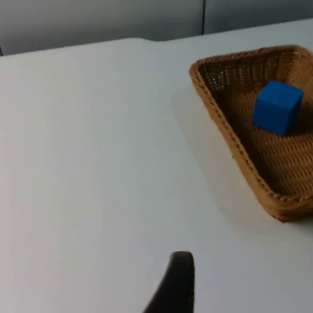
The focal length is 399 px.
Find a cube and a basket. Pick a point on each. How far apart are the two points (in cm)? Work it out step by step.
Cube: pixel (277, 107), depth ≈ 54.8 cm
Basket: pixel (221, 124), depth ≈ 51.8 cm
Difference in the image plane ≈ 8.5 cm
Depth difference = 54.8 - 51.8 = 3.0 cm
Distance = √(difference in the image plane² + depth difference²) = √(8.5² + 3.0²) = 9.0 cm
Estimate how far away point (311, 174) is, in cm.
52.6
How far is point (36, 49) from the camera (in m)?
0.810
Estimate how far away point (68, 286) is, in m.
0.429
